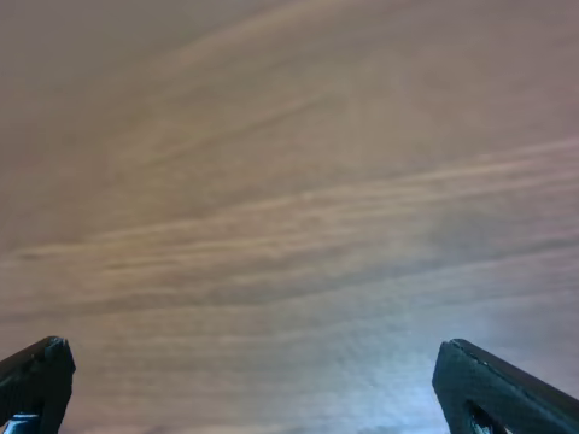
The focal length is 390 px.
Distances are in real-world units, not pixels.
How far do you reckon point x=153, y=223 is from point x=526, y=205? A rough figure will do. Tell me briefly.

About 11 in, straight-line.

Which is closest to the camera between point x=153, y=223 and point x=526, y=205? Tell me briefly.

That would be point x=526, y=205.

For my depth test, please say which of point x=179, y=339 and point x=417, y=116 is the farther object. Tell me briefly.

The more distant is point x=417, y=116.

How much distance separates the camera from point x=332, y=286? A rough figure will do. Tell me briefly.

Roughly 10 in.

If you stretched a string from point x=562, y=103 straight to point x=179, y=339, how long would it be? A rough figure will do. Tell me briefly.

Looks like 12 in.

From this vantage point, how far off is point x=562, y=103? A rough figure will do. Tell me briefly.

The camera is 11 in from point x=562, y=103.

